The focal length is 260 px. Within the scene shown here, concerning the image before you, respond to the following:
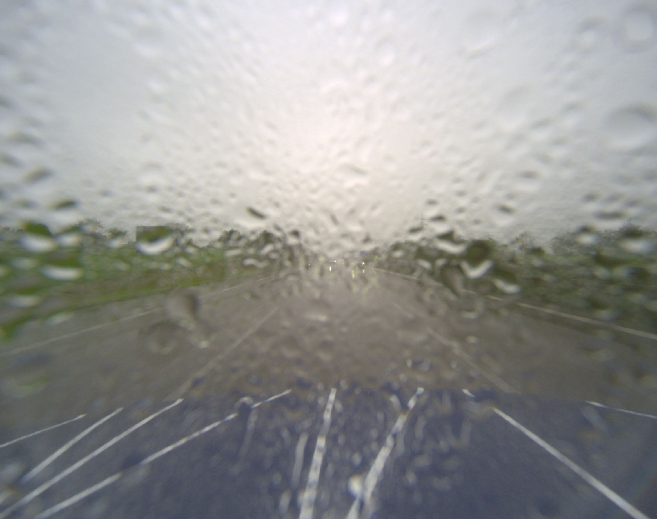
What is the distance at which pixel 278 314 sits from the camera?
781 centimetres

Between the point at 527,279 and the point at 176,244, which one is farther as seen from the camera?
the point at 176,244

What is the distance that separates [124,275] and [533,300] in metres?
23.0

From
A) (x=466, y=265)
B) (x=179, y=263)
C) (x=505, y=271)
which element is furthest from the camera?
(x=179, y=263)

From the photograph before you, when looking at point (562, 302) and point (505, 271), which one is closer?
point (562, 302)

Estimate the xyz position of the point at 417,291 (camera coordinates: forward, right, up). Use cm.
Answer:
(1181, 416, -149)

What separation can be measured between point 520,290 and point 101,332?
41.2 ft

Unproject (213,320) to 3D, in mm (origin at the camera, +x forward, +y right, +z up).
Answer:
(7285, -3226, -1714)

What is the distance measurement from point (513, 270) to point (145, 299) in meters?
16.1

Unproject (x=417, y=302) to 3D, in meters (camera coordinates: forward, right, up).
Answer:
(9.06, 3.19, -1.53)

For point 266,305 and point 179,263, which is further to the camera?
point 179,263

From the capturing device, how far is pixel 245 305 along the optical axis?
9.57m

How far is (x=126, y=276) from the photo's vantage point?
1729cm

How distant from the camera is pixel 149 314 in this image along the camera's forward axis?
839 cm

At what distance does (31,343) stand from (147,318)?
2.42m

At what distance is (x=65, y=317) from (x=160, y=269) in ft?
47.1

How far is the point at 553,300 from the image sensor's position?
25.5ft

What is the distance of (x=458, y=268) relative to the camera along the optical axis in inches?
588

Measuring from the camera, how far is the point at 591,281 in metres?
7.36

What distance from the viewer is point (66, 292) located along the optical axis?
527 inches

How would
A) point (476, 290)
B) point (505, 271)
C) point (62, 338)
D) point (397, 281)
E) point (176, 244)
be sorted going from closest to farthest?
1. point (62, 338)
2. point (505, 271)
3. point (476, 290)
4. point (397, 281)
5. point (176, 244)

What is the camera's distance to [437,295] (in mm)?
10438

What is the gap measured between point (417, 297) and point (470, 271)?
5.48 m
